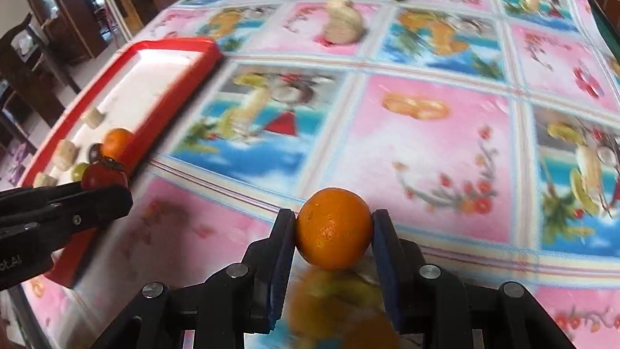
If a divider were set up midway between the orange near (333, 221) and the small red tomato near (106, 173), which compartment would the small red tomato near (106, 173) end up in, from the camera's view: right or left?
Left
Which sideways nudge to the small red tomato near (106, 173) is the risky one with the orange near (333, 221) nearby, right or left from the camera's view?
Right
